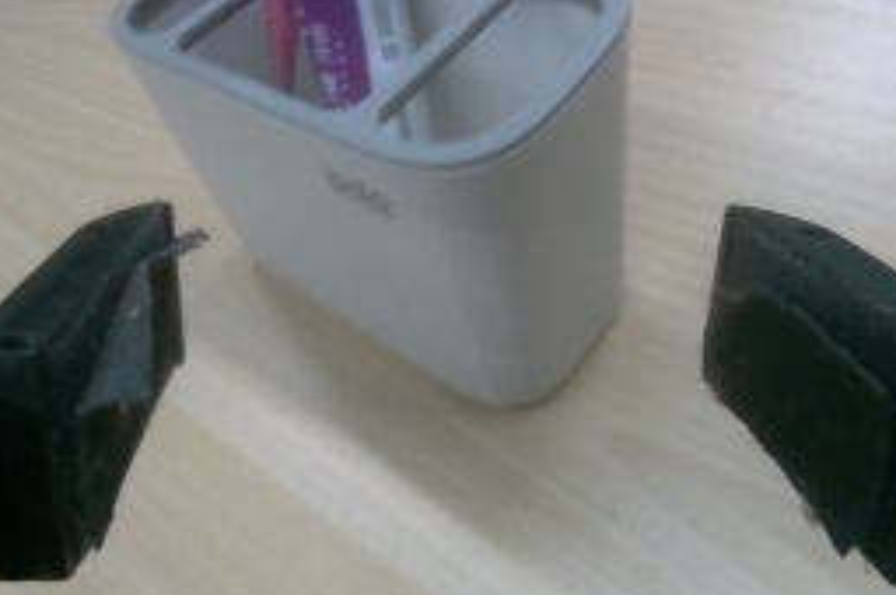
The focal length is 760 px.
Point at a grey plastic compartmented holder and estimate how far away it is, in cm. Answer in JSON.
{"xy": [404, 152], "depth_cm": 15.7}
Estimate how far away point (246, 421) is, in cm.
25.4
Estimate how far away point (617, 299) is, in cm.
24.4
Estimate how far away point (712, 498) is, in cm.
20.4
